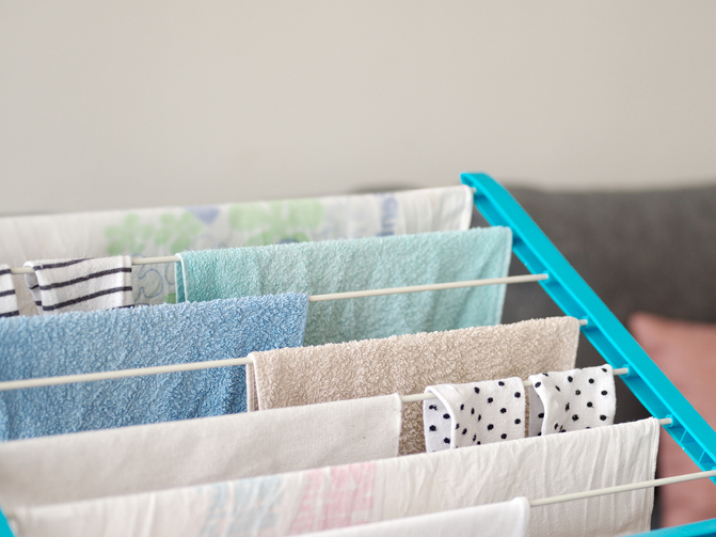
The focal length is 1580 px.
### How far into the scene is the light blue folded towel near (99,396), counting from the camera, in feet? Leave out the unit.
4.0

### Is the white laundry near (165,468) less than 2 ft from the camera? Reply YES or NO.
NO.

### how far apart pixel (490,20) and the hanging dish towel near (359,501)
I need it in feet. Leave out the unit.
4.7

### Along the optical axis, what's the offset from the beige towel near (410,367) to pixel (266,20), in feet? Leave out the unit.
3.0

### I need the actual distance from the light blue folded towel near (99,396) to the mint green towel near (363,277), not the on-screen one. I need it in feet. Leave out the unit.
0.8

